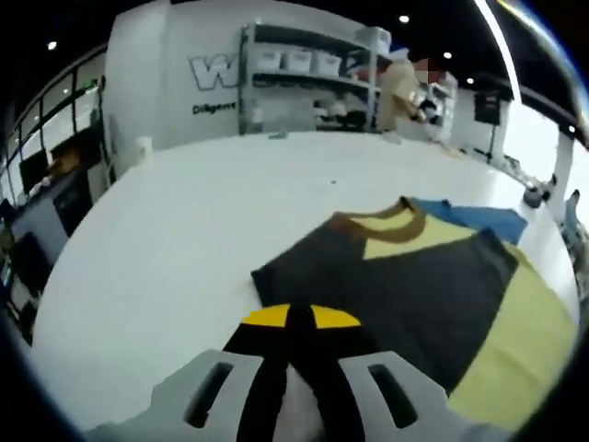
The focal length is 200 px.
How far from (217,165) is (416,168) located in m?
0.52

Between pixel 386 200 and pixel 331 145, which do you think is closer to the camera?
pixel 386 200

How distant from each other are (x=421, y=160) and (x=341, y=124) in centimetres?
173.0

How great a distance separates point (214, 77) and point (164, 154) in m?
1.91

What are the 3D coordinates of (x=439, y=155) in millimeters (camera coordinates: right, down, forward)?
(724, -340, 774)

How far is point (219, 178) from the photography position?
1.082 feet

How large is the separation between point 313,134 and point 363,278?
77.2 centimetres

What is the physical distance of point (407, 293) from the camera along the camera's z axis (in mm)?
128

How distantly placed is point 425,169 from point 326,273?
0.50 metres

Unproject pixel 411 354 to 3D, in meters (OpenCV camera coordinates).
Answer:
(0.069, 0.081, 0.084)

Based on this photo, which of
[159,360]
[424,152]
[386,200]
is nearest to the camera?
[159,360]

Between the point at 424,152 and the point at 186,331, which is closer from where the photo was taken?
the point at 186,331

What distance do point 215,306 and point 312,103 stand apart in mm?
1817

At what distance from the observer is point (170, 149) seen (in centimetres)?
60.4

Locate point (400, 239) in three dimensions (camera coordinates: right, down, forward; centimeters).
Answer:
(10.7, 1.9, 18.6)

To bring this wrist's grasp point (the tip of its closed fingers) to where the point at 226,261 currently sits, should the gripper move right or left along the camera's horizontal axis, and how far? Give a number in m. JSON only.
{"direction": "left", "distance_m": 0.061}

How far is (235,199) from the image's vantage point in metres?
0.26

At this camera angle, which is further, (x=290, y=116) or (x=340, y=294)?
(x=290, y=116)

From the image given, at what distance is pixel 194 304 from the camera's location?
0.12m

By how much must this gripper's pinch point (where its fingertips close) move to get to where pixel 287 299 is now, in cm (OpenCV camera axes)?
(-0.5, 0.3, 0.3)

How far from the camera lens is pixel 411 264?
154 mm

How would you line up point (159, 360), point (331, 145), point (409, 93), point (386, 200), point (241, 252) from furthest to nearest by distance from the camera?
point (409, 93), point (331, 145), point (386, 200), point (241, 252), point (159, 360)

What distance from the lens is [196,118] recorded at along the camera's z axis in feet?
6.12

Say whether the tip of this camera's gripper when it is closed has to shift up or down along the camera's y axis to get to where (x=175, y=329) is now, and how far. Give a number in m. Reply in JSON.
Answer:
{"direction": "down", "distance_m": 0.025}

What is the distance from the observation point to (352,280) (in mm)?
141

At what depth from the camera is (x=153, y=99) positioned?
1.38 m

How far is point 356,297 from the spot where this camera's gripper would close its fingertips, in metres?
0.04
